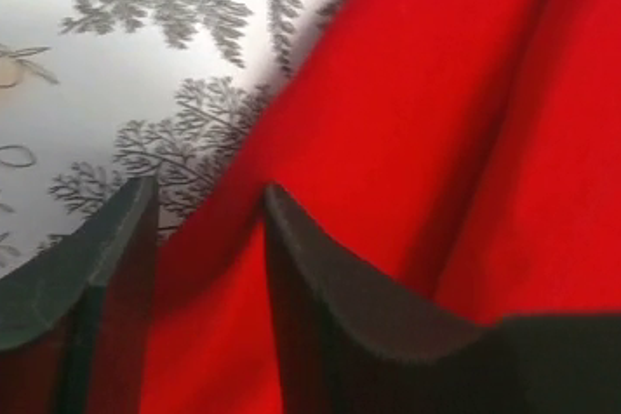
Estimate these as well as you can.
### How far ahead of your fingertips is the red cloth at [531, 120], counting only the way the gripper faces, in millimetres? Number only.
23

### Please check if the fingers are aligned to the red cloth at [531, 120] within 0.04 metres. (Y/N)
N

